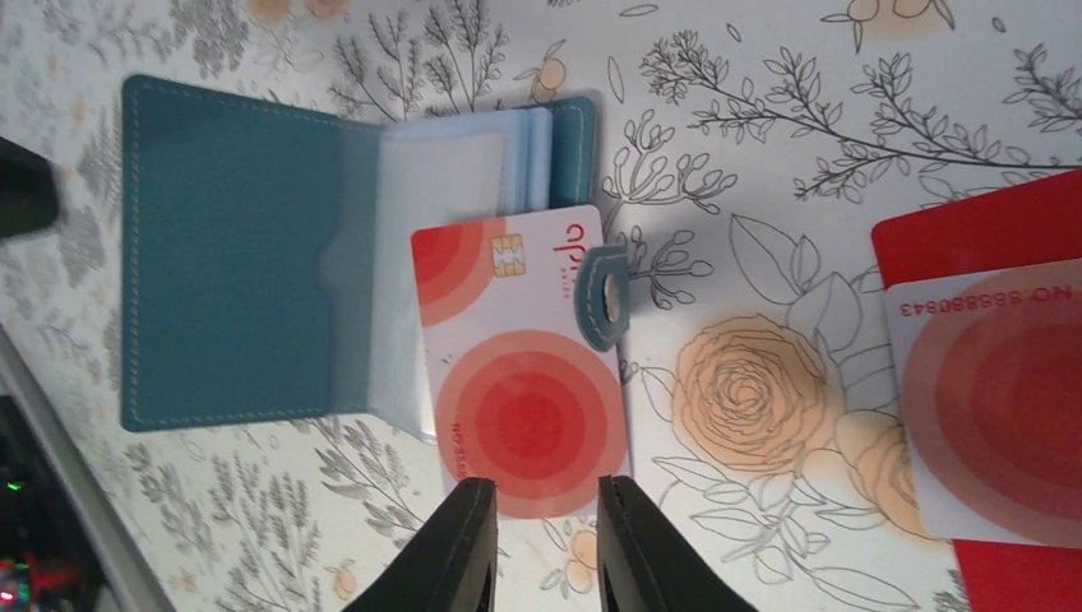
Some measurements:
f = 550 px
> Ignore everything else; how wide is the card seen at (531, 427)?
About 0.054 m
> Give me the depth of the card seen at (531, 427).
About 0.153 m
> How long do you think the card seen at (531, 427) is?
About 0.084 m
